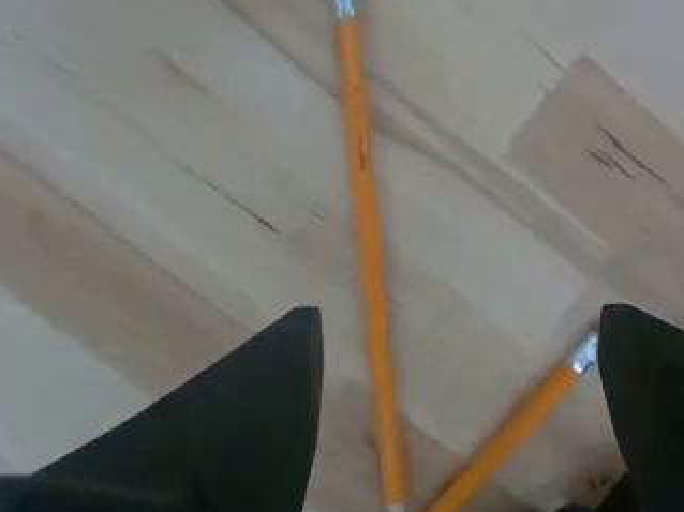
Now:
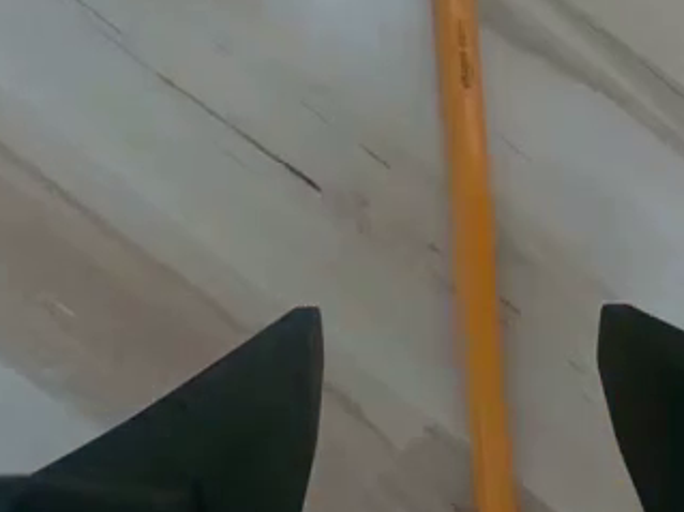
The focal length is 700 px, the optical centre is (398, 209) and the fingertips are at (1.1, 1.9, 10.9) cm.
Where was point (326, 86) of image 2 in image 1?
[281, 169]
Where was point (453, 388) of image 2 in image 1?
[362, 355]
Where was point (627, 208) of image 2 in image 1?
[465, 240]
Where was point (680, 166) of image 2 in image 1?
[497, 212]
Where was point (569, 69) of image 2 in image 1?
[426, 156]
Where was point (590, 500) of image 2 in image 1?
[449, 420]
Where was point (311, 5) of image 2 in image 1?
[270, 119]
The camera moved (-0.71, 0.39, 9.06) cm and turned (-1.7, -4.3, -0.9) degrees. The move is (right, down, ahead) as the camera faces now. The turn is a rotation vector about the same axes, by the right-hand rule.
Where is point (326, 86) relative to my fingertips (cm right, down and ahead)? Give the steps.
In image 1: (281, 169)
Lens distortion: small
Without the rotation = (281, 169) rotated by (1.7, 4.3, 0.9) degrees = (335, 147)
Disparity in y = 147 − 86 = 61 px
Pixels from centre = 147 − 209 = -62 px
Depth = (focal length × move down − pixels from centre × move ahead) ÷ disparity = (700 × 0.39 − (-62) × 9.06) ÷ 61 = (273 − (-561.72)) ÷ 61 = 834.72 ÷ 61 = 13.7 cm
Right of the camera = (x − centre x) × depth ÷ focal length = (326 − 398) × 13.7 ÷ 700 = -1.4 cm
Down from the camera = (y − centre y) × depth ÷ focal length = (86 − 209) × 13.7 ÷ 700 = -2.4 cm
From the fingertips = (right, down, depth) − fingertips = (-1.4, -2.4, 13.7) − (1.1, 1.9, 10.9) = (-2.5, -4.3, 2.8) cm
Is that point where the fingertips would close? no
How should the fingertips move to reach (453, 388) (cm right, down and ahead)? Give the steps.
In image 1: (362, 355)
Lens distortion: small
Without the rotation = (362, 355) rotated by (1.7, 4.3, 0.9) degrees = (413, 333)
Disparity in y = 333 − 388 = -55 px
Pixels from centre = 333 − 209 = 124 px
Depth = (focal length × move down − pixels from centre × move ahead) ÷ disparity = (700 × 0.39 − 124 × 9.06) ÷ (-55) = (273 − 1123.44) ÷ (-55) = -850.44 ÷ (-55) = 15.5 cm
Right of the camera = (x − centre x) × depth ÷ focal length = (453 − 398) × 15.5 ÷ 700 = 1.2 cm
Down from the camera = (y − centre y) × depth ÷ focal length = (388 − 209) × 15.5 ÷ 700 = 4.0 cm
From the fingertips = (right, down, depth) − fingertips = (1.2, 4.0, 15.5) − (1.1, 1.9, 10.9) = (0.1, 2.1, 4.6) cm
Is that point where the fingertips would close? no
